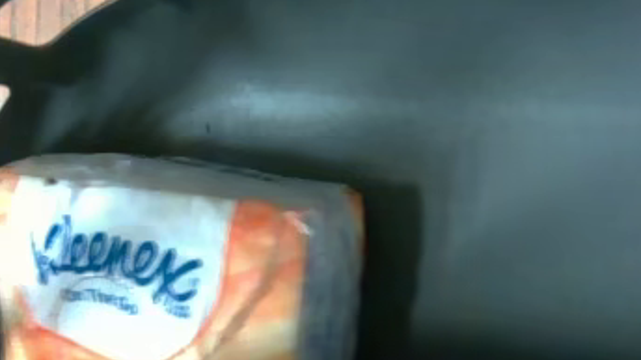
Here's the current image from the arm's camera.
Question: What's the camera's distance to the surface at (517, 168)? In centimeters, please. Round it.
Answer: 9 cm from the camera.

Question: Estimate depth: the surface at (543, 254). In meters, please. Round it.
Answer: Looks like 0.09 m.

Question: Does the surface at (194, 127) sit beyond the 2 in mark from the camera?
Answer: Yes.

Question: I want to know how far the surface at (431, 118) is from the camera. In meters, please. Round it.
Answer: That's 0.09 m.

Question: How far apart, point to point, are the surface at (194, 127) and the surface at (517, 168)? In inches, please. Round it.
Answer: Just about 2 in.

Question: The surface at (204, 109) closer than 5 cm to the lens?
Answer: No.

